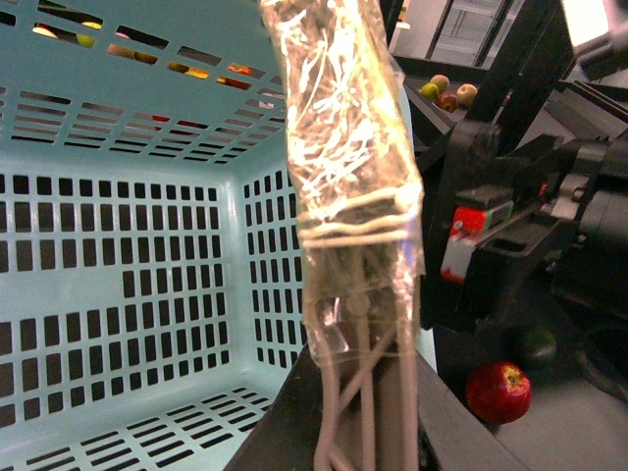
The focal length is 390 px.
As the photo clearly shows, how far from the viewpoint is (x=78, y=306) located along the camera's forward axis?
0.911 feet

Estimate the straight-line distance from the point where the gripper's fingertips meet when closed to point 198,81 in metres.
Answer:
0.166

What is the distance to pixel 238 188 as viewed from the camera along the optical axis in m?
0.357

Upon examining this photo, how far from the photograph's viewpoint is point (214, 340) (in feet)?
1.130

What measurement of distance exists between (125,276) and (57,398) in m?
0.095

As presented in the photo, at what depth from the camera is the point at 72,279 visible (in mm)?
277

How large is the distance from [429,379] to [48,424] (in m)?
0.292

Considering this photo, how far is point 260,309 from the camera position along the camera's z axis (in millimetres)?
342

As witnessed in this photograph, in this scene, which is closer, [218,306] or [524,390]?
[218,306]

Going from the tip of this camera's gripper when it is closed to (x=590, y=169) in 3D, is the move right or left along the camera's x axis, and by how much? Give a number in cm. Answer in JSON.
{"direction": "right", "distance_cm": 9.4}

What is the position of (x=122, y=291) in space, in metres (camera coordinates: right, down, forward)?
(-0.150, 0.045, 0.296)

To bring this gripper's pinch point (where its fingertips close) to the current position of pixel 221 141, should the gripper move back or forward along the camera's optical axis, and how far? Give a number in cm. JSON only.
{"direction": "forward", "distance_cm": 18.8}

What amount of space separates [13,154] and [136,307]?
0.444 feet

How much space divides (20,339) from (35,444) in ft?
0.231

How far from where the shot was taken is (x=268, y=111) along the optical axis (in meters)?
0.261

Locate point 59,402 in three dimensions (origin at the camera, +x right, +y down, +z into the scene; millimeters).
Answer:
(-179, 119, 264)

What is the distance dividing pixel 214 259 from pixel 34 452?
0.601 feet

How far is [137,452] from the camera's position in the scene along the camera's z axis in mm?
243

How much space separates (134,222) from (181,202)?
0.044 meters

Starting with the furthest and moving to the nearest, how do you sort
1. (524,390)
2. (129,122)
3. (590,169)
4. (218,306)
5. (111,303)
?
(524,390)
(218,306)
(111,303)
(129,122)
(590,169)

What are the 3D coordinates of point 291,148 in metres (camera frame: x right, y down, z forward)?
(-0.005, -0.017, 0.078)

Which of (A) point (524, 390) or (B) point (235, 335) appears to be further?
(A) point (524, 390)

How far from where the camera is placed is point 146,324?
305 mm

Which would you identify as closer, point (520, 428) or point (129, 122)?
point (129, 122)

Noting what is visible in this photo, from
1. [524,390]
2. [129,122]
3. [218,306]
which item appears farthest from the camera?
[524,390]

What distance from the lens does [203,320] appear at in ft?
1.108

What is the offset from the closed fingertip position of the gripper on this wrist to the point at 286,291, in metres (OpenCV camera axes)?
(-0.033, 0.026, 0.212)
